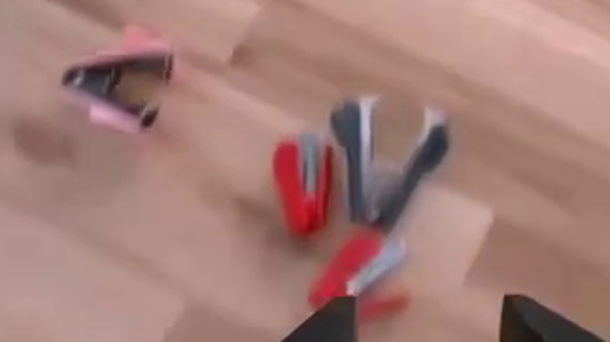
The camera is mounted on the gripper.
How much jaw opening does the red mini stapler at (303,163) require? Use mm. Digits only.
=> 24
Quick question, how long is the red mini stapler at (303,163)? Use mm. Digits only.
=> 46
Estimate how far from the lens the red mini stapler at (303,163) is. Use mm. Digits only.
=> 269
